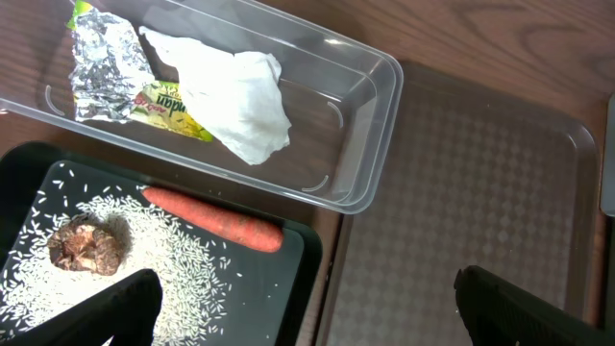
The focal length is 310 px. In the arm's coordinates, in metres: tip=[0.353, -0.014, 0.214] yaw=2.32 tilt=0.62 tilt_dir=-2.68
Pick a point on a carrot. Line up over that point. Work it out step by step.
Carrot: at (248, 231)
Going straight down, the gripper lands at: (265, 237)
Offset right in the picture ≈ -0.015 m
Offset up in the picture ≈ 0.006 m
Picture right, in the arm's axes = (cos(yaw), sin(yaw)) = (cos(2.32), sin(2.32)) = (-0.681, 0.732)
Picture up, in the arm's axes = (-sin(yaw), cos(yaw)) = (-0.732, -0.681)
Move = offset right · picture right + offset up · picture up = -0.015 · (-0.681, 0.732) + 0.006 · (-0.732, -0.681) = (0.006, -0.015) m
Goal = tip + move = (0.353, -0.014) + (0.006, -0.015) = (0.359, -0.029) m
Distance to move = √(0.006² + (-0.015)²) = 0.016 m
Lined up to begin with (within 0.02 m)? 0.016 < 0.02, so yes
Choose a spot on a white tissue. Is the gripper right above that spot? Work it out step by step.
White tissue: at (232, 97)
Going straight down, the gripper lands at: (265, 237)
Offset right in the picture ≈ -0.035 m
Offset up in the picture ≈ 0.128 m
Picture right, in the arm's axes = (cos(yaw), sin(yaw)) = (cos(2.32), sin(2.32)) = (-0.681, 0.732)
Picture up, in the arm's axes = (-sin(yaw), cos(yaw)) = (-0.732, -0.681)
Move = offset right · picture right + offset up · picture up = -0.035 · (-0.681, 0.732) + 0.128 · (-0.732, -0.681) = (-0.070, -0.113) m
Goal = tip + move = (0.353, -0.014) + (-0.070, -0.113) = (0.283, -0.127) m
Distance to move = √((-0.070)² + (-0.113)²) = 0.133 m
Lined up (within 0.02 m)? 0.133 ≥ 0.02, so no
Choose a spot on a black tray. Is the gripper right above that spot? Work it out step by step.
Black tray: at (261, 322)
Going straight down, the gripper lands at: (265, 237)
Offset right in the picture ≈ 0.001 m
Offset up in the picture ≈ -0.083 m
Picture right, in the arm's axes = (cos(yaw), sin(yaw)) = (cos(2.32), sin(2.32)) = (-0.681, 0.732)
Picture up, in the arm's axes = (-sin(yaw), cos(yaw)) = (-0.732, -0.681)
Move = offset right · picture right + offset up · picture up = 0.001 · (-0.681, 0.732) + (-0.083) · (-0.732, -0.681) = (0.060, 0.057) m
Goal = tip + move = (0.353, -0.014) + (0.060, 0.057) = (0.413, 0.043) m
Distance to move = √(0.060² + 0.057²) = 0.083 m
Lined up (within 0.02 m)? 0.083 ≥ 0.02, so no
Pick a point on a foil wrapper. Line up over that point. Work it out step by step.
Foil wrapper: at (110, 77)
Going straight down, the gripper lands at: (265, 237)
Offset right in the picture ≈ -0.145 m
Offset up in the picture ≈ 0.143 m
Picture right, in the arm's axes = (cos(yaw), sin(yaw)) = (cos(2.32), sin(2.32)) = (-0.681, 0.732)
Picture up, in the arm's axes = (-sin(yaw), cos(yaw)) = (-0.732, -0.681)
Move = offset right · picture right + offset up · picture up = -0.145 · (-0.681, 0.732) + 0.143 · (-0.732, -0.681) = (-0.006, -0.204) m
Goal = tip + move = (0.353, -0.014) + (-0.006, -0.204) = (0.347, -0.218) m
Distance to move = √((-0.006)² + (-0.204)²) = 0.204 m
Lined up to begin with (within 0.02 m)? 0.204 ≥ 0.02, so no
